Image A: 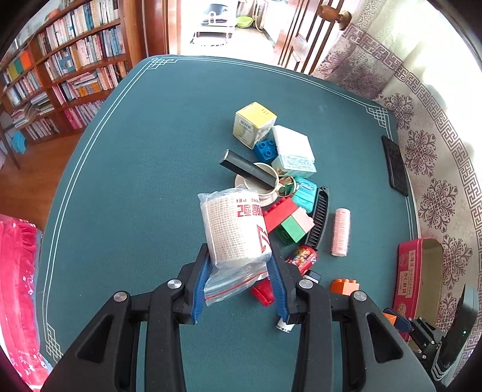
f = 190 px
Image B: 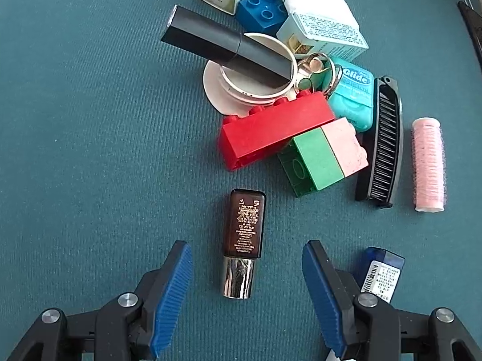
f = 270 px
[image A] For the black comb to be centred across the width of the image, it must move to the left.
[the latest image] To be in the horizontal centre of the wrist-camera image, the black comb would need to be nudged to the left.
